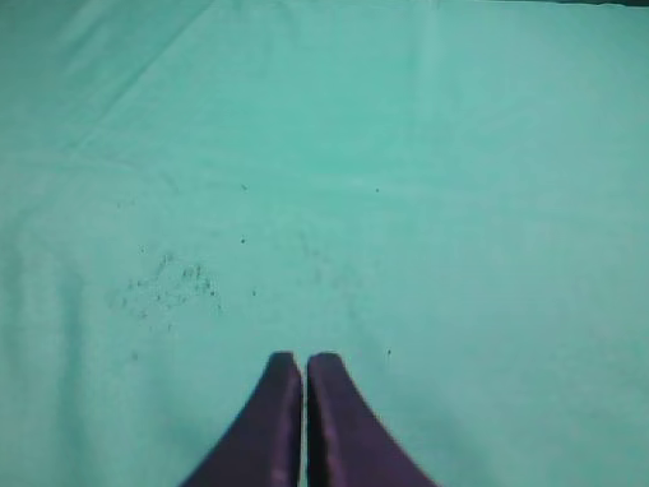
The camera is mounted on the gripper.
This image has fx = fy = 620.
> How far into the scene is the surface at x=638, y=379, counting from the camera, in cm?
It's roughly 28.4 centimeters from the lens.
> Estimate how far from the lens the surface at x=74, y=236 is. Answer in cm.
I'd say 36.9 centimeters.
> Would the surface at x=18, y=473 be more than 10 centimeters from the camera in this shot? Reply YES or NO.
YES
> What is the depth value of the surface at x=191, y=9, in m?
About 0.646 meters.
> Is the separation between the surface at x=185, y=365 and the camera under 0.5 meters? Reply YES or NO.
YES
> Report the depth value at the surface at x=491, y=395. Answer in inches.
The surface at x=491, y=395 sits about 11.0 inches away.
